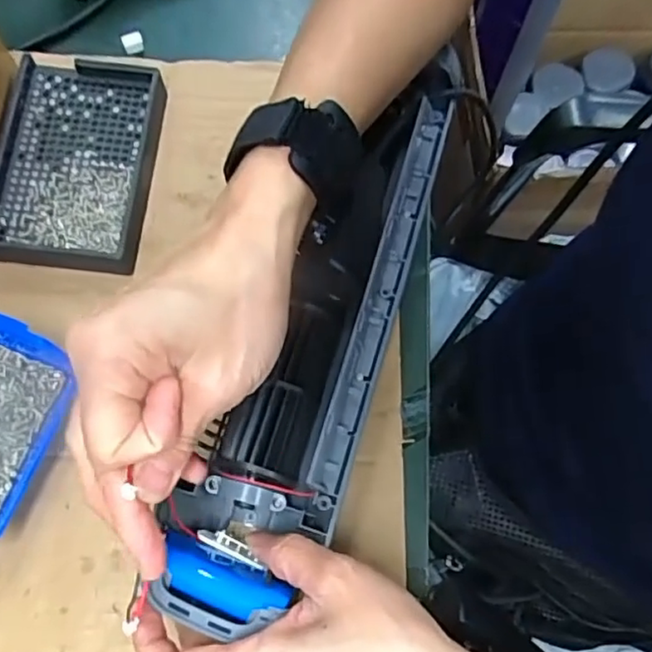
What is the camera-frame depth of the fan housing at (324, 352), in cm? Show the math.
Opposite edges: (459, 59), (162, 615)
Real size across the view ~ 32.1 cm
Apparent size = sqrt((459 - 162)**2 + (615 - 59)**2) = 630 px
Focal length ~ 610 px
Depth = focal length * real size / apparent size = 610 * 32.1 / 630 = 31.1 cm
